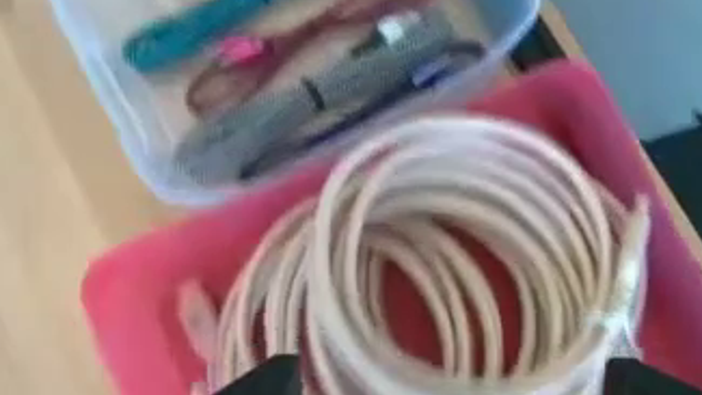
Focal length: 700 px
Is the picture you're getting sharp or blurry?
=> It's blurry, with soft edges throughout.
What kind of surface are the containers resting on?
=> A light wood-coloured surface
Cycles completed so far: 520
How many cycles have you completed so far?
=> I've completed 520 cycles so far.
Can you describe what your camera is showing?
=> A looped pale cable sits on a reddish-pink tray or lid, next to a clear plastic container holding several items, including a teal one and a grey one.
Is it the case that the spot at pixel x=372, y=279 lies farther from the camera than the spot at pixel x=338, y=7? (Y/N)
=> N
